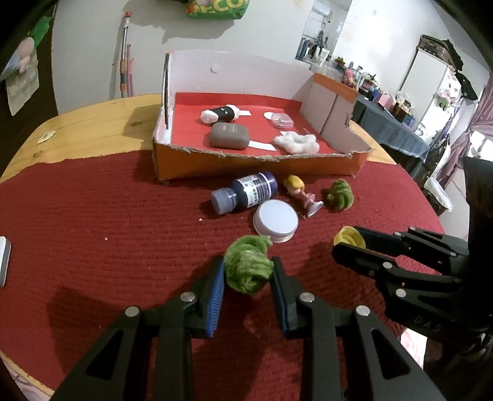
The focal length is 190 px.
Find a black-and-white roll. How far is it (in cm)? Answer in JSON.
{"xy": [220, 114], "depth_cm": 24.6}
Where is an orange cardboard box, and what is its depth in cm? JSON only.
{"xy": [261, 167], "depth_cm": 17.2}
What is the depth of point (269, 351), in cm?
10.4
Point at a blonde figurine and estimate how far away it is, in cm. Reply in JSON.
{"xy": [300, 193], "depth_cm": 18.6}
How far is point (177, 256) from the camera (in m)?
0.134
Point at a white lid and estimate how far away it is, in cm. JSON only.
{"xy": [276, 218], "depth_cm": 16.0}
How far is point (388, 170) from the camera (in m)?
0.320
